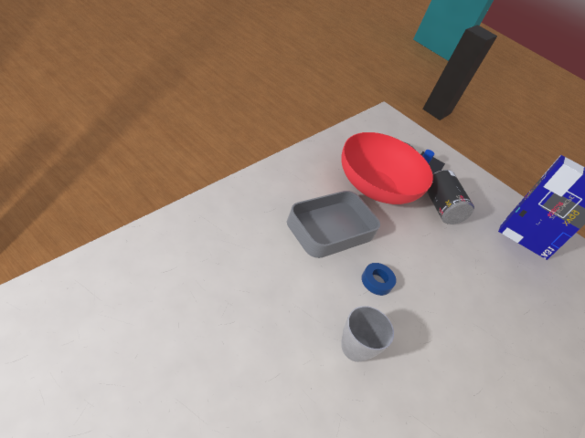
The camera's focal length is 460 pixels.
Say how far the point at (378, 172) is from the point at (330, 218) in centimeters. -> 23
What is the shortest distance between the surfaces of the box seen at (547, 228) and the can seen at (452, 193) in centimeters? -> 9
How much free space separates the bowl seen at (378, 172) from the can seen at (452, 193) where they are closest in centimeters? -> 1
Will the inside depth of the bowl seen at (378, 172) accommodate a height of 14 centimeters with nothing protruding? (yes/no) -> no
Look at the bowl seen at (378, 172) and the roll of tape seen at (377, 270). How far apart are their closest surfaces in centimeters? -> 15
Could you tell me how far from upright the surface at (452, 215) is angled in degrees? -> 0
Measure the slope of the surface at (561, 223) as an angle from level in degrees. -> 90
